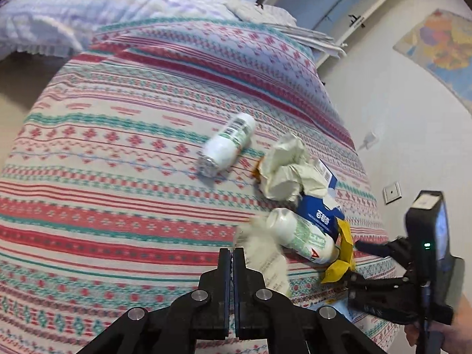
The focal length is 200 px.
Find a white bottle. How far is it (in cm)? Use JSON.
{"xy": [227, 144], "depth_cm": 21.9}
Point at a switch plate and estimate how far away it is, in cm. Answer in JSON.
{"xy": [392, 192], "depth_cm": 70.7}
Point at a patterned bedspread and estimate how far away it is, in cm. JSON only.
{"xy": [105, 184], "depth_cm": 16.9}
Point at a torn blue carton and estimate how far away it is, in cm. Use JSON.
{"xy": [321, 215], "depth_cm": 23.9}
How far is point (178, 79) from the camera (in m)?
0.282
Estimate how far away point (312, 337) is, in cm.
6.2
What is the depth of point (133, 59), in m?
0.250
